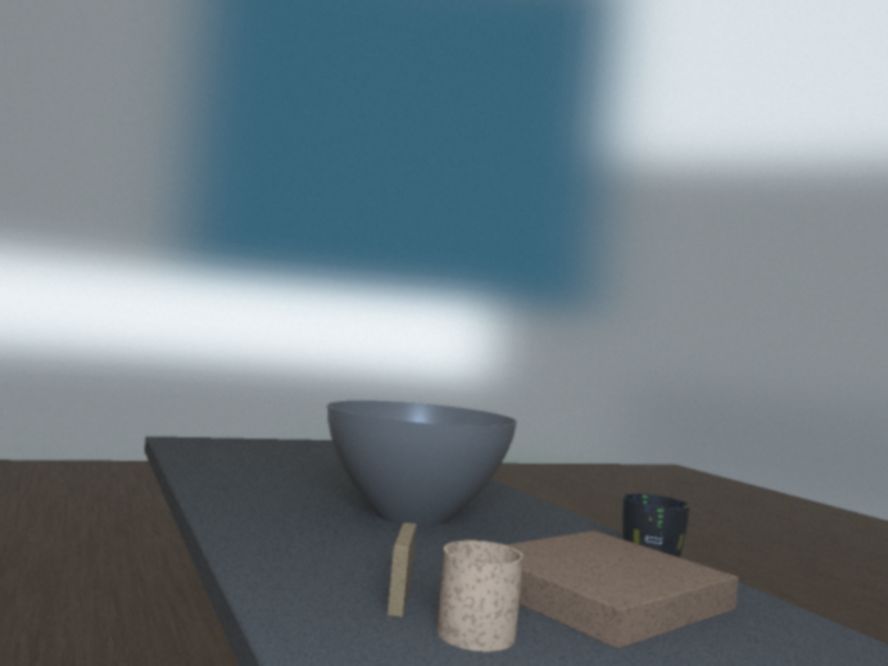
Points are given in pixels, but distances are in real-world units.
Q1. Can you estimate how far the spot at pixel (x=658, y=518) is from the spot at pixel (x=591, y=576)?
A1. 16.2cm.

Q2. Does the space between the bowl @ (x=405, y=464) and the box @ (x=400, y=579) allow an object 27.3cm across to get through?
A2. No.

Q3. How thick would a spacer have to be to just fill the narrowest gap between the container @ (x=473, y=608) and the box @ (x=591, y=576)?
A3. 4.9cm.

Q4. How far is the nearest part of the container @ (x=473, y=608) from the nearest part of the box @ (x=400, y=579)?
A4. 3.1cm.

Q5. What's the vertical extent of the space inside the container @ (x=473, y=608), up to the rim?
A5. 5.8cm.

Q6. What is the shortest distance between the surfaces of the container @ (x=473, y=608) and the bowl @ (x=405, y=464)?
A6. 21.8cm.

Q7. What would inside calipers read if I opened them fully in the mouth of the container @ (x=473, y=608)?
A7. 5.6cm.

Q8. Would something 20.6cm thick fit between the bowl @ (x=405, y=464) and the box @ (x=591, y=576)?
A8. No.

